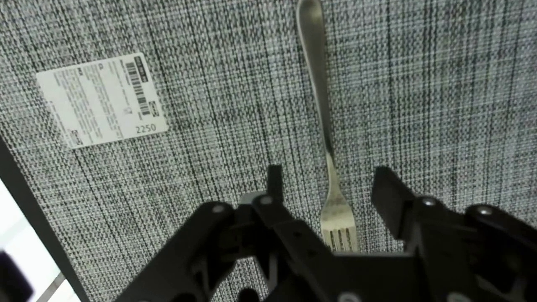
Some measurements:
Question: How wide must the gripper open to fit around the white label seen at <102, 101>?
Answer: Roughly 0.060 m

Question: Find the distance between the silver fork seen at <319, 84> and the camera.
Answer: Roughly 0.167 m

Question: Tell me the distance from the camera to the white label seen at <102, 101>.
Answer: Roughly 0.168 m

